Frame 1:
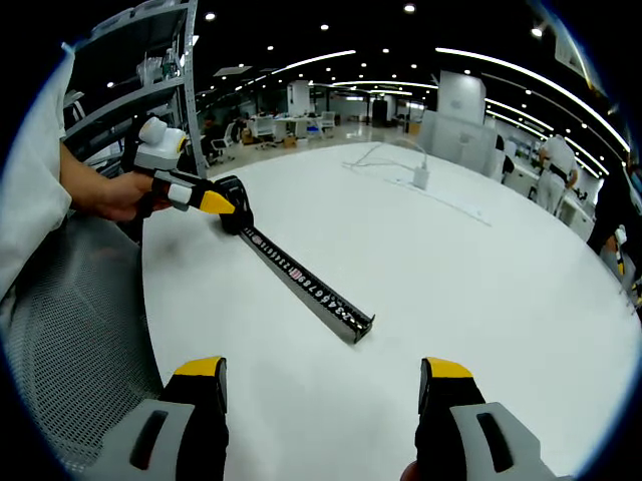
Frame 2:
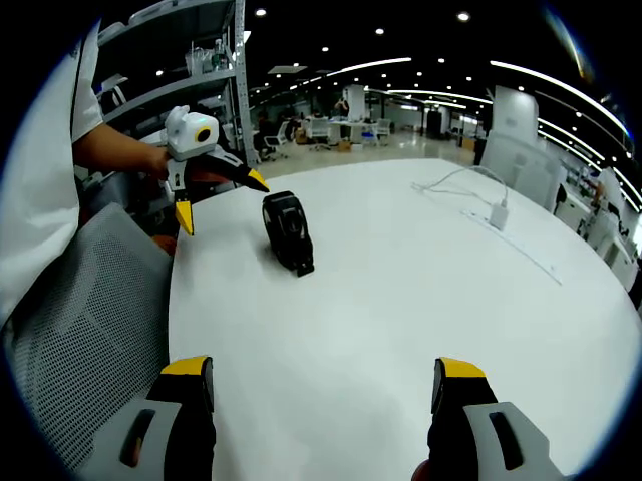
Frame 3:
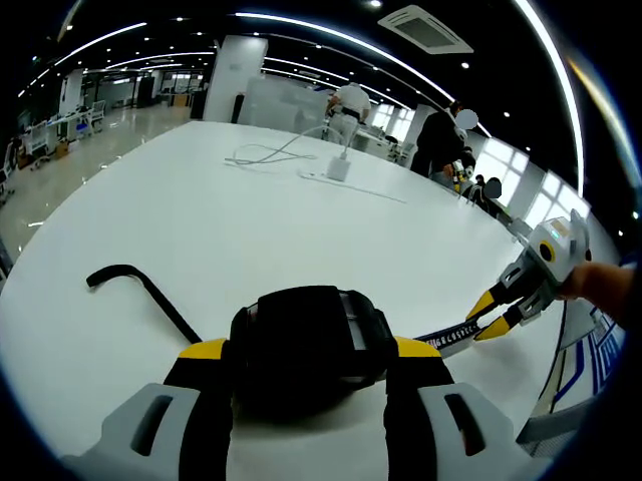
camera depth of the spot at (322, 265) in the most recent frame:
24.5 centimetres
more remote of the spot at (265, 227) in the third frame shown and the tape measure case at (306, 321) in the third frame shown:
The spot at (265, 227) in the third frame shown
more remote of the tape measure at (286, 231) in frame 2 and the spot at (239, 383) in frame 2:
The tape measure at (286, 231) in frame 2
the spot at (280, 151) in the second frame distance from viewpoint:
418.3 centimetres
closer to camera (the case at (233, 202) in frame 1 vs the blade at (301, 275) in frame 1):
The blade
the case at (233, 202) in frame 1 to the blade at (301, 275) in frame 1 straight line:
16.6 centimetres
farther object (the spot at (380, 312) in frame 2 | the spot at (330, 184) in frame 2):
The spot at (330, 184) in frame 2
